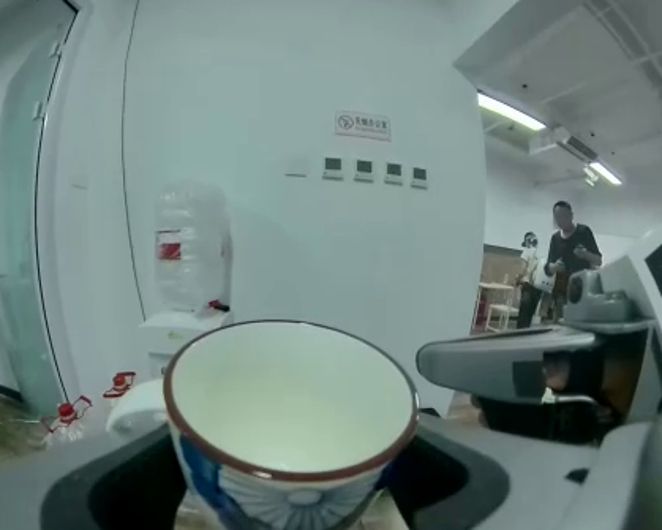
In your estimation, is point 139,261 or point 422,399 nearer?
point 139,261

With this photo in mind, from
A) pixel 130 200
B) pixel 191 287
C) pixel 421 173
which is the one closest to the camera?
pixel 191 287

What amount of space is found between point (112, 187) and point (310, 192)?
2.960 feet

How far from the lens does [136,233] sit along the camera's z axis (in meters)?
0.844

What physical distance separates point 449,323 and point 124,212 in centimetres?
167.2

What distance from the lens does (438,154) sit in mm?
1124

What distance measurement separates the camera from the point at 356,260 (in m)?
1.072

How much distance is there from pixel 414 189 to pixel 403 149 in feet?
0.621

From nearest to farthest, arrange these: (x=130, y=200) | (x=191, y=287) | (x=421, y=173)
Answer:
(x=191, y=287), (x=130, y=200), (x=421, y=173)

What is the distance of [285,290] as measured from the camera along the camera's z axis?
101.3 centimetres

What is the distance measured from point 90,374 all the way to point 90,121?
4.031ft

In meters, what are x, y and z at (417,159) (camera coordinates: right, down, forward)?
(0.416, -0.501, 1.101)

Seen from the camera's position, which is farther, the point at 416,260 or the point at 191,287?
the point at 416,260

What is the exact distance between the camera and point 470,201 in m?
1.179

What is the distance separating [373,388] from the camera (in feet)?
0.302

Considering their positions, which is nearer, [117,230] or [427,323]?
[117,230]

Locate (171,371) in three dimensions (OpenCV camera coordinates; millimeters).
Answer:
(-58, 38, 69)

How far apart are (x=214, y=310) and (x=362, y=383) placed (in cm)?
86.6

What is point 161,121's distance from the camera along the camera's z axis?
2.748 feet

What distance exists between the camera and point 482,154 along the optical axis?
118.2 cm

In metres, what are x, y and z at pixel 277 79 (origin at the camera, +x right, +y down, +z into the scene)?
(-0.206, -0.844, 0.941)

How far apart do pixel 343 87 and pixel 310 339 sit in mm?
1245

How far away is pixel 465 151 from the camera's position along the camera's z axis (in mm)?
1157
